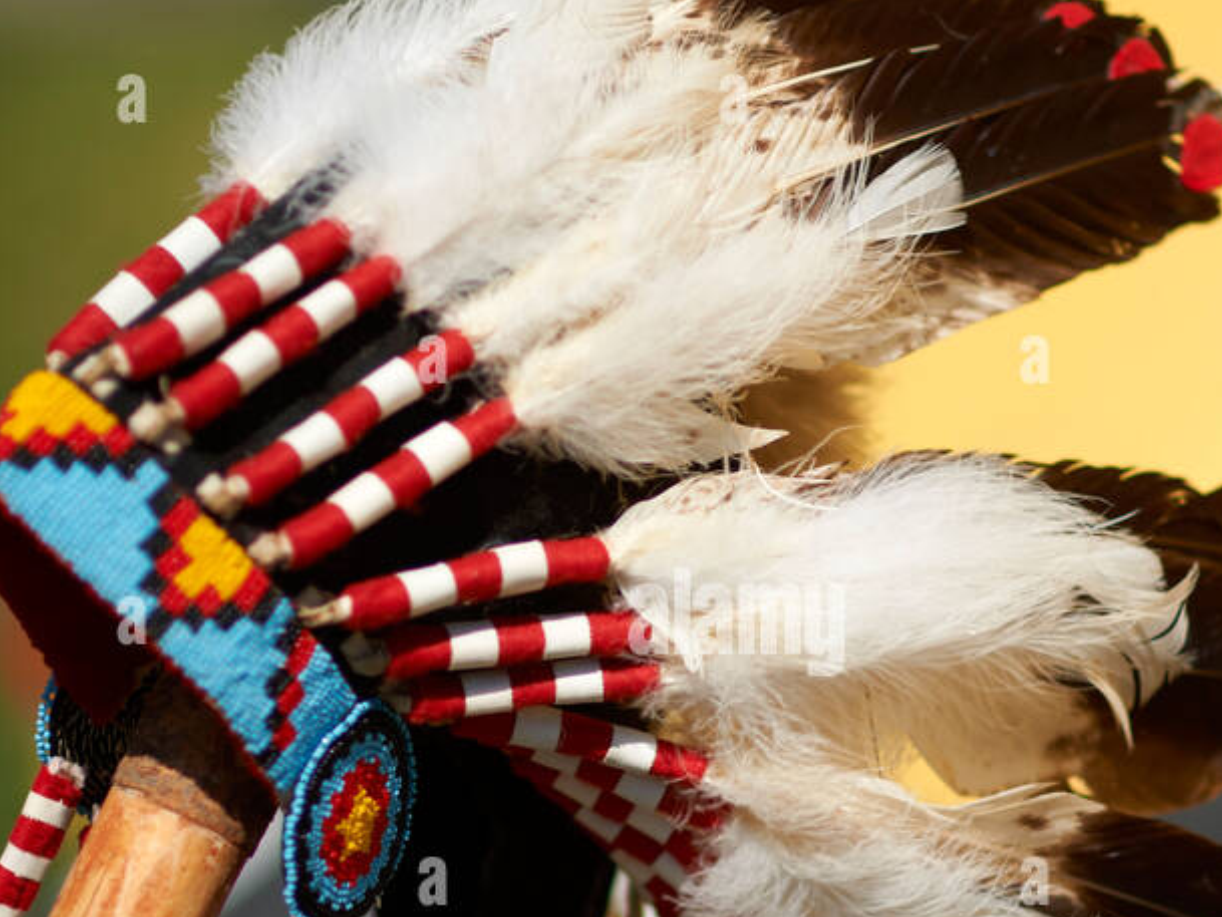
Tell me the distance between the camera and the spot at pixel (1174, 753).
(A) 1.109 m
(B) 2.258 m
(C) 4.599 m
(A)

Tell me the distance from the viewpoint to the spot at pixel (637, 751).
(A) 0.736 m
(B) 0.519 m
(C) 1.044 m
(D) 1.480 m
(C)

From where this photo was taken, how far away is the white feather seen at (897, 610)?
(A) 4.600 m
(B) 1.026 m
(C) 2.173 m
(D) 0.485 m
(B)

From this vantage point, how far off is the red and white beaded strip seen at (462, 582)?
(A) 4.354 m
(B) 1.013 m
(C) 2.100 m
(B)

